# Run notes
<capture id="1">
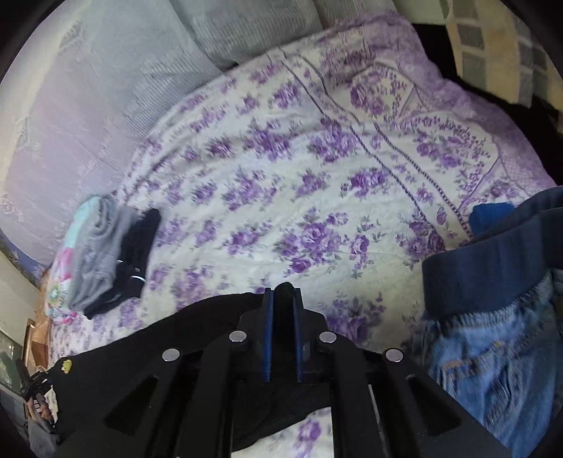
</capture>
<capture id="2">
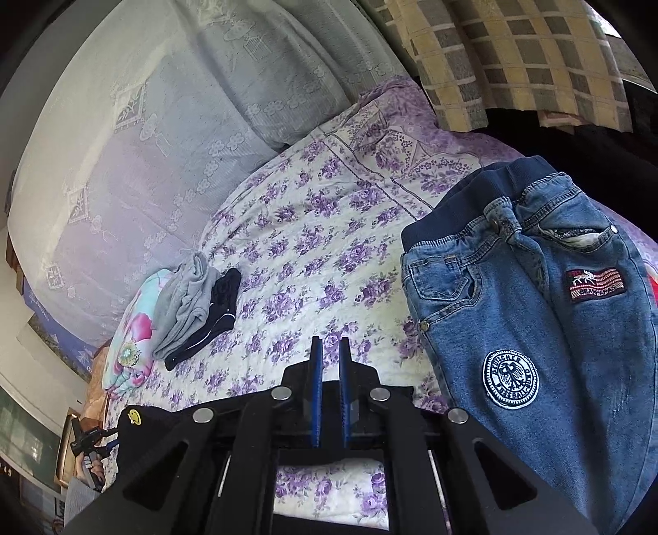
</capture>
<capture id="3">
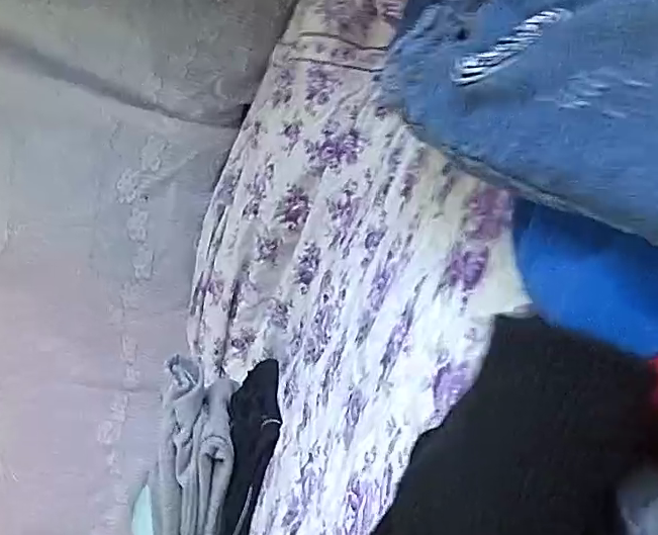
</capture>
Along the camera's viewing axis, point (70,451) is 1070 millimetres out.
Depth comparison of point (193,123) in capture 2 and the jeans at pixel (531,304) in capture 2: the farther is point (193,123) in capture 2.
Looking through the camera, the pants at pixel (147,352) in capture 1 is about 188 millimetres away.
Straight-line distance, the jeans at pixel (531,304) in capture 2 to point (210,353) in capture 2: 532 millimetres.
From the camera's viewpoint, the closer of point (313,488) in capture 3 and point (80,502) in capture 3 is point (313,488) in capture 3.
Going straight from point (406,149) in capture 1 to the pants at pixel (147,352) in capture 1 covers 397 millimetres.
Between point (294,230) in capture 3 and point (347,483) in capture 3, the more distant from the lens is point (294,230) in capture 3.
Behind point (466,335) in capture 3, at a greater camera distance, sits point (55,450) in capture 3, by 841 millimetres.
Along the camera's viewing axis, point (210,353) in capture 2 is 470 millimetres out.
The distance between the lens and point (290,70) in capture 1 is 282 millimetres.
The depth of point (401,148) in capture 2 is 472 millimetres.
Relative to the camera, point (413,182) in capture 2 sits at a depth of 447 millimetres.
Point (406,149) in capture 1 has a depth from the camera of 227 millimetres.
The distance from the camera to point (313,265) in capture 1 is 200 millimetres.
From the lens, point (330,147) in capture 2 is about 531 millimetres away.
